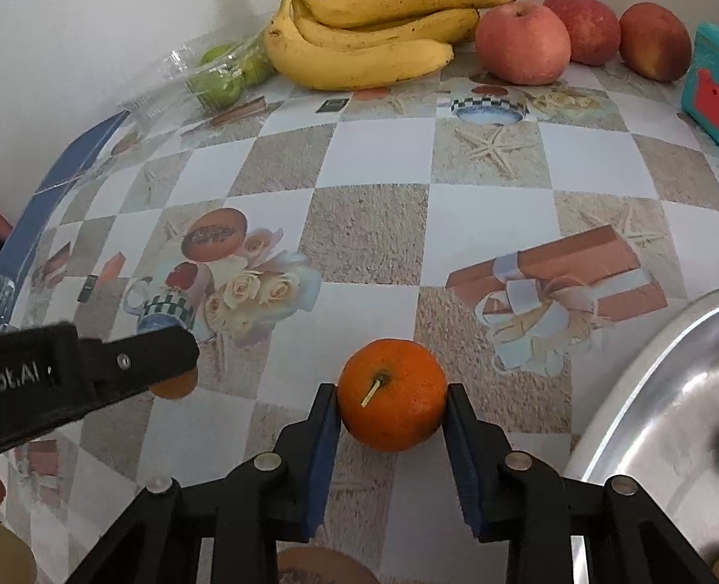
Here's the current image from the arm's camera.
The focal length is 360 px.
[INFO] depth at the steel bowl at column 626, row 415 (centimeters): 9
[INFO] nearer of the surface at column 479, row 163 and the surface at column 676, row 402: surface at column 676, row 402
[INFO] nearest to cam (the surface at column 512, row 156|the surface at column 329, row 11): surface at column 512, row 156
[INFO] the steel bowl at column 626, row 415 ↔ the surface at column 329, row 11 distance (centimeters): 35
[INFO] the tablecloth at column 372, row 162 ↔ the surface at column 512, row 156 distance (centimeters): 8
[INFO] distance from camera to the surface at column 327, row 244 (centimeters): 18
